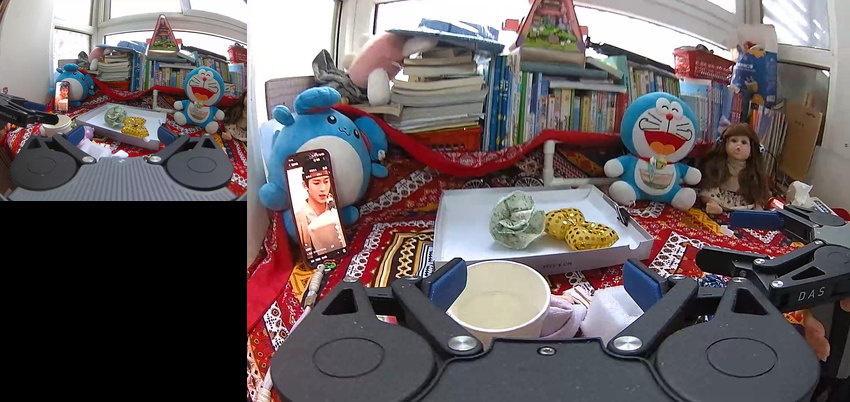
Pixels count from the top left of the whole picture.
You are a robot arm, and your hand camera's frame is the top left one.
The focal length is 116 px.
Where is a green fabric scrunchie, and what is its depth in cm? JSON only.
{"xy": [115, 116], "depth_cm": 42.3}
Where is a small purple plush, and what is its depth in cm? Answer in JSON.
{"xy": [88, 131], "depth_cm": 32.7}
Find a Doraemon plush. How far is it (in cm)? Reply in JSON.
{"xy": [200, 98], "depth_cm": 35.3}
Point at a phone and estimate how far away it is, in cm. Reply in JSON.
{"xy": [62, 97], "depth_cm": 53.6}
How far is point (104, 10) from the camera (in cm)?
80.9
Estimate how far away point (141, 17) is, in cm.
67.5
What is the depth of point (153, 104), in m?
0.576
